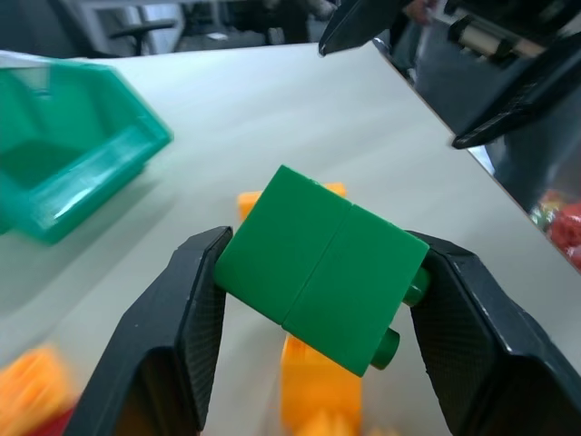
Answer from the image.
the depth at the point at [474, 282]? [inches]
around 2.8 in

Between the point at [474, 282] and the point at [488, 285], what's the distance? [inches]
around 0.1 in

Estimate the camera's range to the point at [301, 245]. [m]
around 0.082 m

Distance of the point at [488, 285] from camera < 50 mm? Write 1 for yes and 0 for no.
0

